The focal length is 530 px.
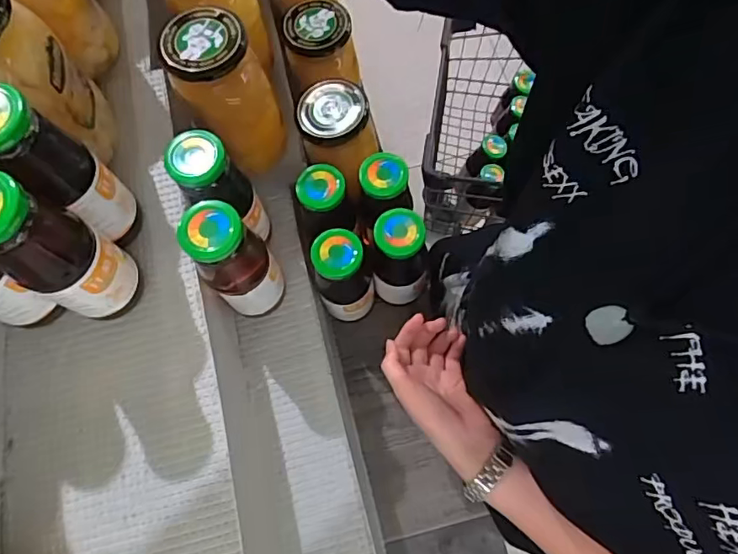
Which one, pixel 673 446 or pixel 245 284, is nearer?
pixel 673 446

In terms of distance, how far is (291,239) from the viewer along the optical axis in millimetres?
580

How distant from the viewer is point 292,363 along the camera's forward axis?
21.03 inches

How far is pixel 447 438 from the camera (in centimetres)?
44.2

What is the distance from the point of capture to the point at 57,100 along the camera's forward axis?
41.4cm

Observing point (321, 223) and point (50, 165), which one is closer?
point (50, 165)

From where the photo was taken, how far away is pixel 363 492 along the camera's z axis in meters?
0.497

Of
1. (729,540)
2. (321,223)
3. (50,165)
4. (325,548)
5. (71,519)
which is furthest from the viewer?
(321,223)

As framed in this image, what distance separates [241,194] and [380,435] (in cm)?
30.8

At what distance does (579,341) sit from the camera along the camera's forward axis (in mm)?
316

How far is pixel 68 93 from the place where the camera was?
0.429 meters

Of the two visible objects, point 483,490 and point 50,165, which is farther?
point 483,490

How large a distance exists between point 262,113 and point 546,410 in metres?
0.382

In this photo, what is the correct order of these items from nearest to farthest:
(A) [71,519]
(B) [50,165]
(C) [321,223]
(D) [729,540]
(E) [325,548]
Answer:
(D) [729,540] → (B) [50,165] → (A) [71,519] → (E) [325,548] → (C) [321,223]

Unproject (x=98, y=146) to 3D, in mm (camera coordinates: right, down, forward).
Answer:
(-244, -118, 479)

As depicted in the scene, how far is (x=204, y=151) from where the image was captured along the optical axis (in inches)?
16.79

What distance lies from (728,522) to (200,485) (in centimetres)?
34.1

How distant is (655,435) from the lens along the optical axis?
26.0 centimetres

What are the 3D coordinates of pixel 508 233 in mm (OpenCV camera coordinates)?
(86, -27, 325)

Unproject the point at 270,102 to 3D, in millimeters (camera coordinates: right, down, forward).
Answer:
(-101, -178, 540)

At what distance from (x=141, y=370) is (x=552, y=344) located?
325 millimetres

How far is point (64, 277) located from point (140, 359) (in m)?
0.103

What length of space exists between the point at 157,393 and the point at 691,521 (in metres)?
0.375
